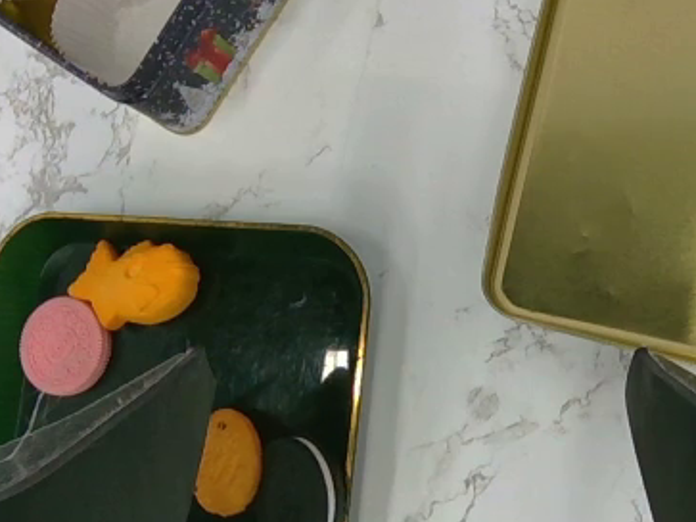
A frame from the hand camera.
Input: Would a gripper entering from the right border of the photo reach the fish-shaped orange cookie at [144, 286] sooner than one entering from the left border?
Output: no
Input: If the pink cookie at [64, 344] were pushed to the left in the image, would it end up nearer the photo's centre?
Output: no
